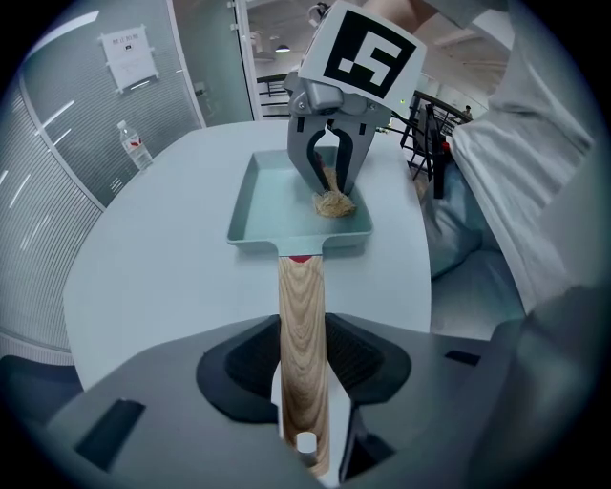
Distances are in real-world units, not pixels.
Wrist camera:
Quick check: how far is the point at x=342, y=273 from the point at x=265, y=132?
45.3 cm
Check which of the point at x=400, y=159 and the point at x=389, y=239 is farther from the camera.
the point at x=400, y=159
Looking at this photo, would you say the point at x=255, y=348 is nearer to the camera than the point at x=342, y=273?
yes
How far into the scene is the point at x=257, y=177, counting from the camera?
23.6 cm
